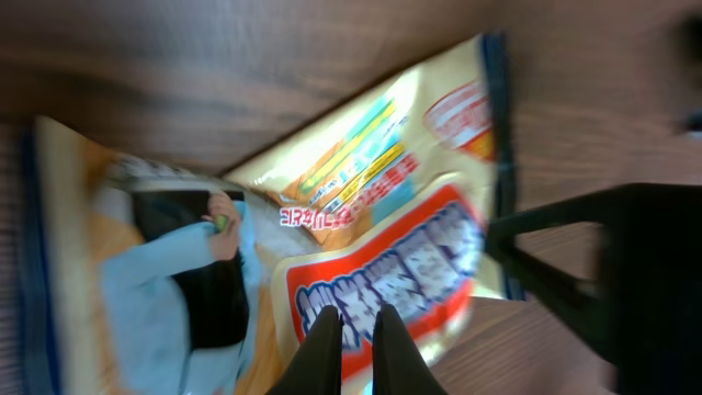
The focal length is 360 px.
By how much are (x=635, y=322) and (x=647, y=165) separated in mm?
276

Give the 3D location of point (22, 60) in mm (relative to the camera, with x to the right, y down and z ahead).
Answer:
(-92, -38, 98)

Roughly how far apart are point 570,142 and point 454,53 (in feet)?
0.433

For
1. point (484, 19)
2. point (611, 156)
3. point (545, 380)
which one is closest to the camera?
point (484, 19)

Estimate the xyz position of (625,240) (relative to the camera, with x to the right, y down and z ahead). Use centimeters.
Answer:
(9.5, 1.5, 12.3)

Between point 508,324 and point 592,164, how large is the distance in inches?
5.56

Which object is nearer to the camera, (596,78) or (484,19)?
(484,19)

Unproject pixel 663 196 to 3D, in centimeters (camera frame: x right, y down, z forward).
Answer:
(10.5, -0.1, 11.9)

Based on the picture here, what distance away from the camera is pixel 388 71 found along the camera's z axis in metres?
0.158

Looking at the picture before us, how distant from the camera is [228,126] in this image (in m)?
0.131

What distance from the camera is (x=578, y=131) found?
0.815 ft

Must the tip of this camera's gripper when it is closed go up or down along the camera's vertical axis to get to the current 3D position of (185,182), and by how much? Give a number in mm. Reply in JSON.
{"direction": "up", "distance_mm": 39}

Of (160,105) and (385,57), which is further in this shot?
(385,57)

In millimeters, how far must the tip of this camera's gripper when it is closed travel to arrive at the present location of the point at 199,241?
61

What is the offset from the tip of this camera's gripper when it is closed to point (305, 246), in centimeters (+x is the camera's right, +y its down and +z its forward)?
(-1.9, -1.4, 5.5)

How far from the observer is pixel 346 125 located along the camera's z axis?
15.0cm

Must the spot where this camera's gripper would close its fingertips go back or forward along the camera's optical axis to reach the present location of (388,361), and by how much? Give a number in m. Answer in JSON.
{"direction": "back", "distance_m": 0.029}

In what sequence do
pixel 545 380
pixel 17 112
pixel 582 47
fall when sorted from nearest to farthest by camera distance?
pixel 17 112 < pixel 582 47 < pixel 545 380

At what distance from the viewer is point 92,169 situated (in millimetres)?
111

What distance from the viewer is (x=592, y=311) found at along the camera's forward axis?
5.43 inches

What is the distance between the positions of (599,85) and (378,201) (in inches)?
7.68

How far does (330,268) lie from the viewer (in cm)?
15.6

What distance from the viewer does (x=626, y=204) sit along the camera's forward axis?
0.405 feet

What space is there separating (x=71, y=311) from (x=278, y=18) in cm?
11.9

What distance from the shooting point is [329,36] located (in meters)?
0.139

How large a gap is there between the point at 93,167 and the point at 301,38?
0.273ft
